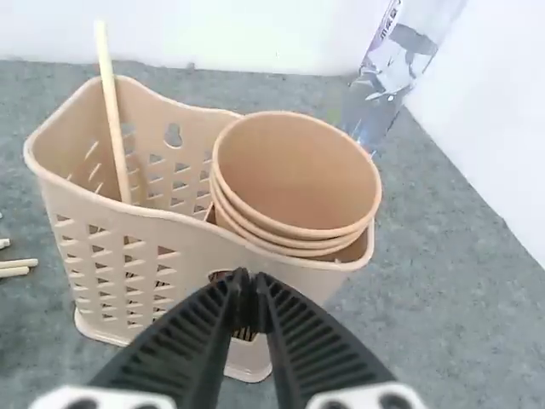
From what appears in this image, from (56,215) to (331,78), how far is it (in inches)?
19.04

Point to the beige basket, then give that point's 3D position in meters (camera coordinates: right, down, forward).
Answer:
(129,221), at (-0.061, 0.008, 0.170)

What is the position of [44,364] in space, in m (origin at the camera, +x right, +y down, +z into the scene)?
(-0.141, 0.101, 0.243)

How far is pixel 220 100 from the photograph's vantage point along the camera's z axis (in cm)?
47.2

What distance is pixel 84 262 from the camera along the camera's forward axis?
0.204 m

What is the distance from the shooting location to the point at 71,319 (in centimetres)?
26.4

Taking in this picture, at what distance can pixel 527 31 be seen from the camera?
1.523 ft

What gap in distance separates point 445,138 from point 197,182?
1.457 feet

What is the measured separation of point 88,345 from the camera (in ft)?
0.847

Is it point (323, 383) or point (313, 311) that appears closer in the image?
point (323, 383)

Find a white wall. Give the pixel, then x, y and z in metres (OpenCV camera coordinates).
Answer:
(476,111), at (0.282, -0.124, 0.528)

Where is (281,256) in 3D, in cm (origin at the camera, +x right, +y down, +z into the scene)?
(0.5, 2.3, 16.3)

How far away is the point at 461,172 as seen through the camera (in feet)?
1.794

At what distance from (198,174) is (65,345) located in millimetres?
141

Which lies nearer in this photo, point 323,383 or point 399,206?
point 323,383

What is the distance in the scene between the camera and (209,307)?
0.111 meters

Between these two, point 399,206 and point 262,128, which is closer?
point 262,128

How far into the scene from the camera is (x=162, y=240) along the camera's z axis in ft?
0.580

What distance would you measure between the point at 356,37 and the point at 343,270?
0.524 m
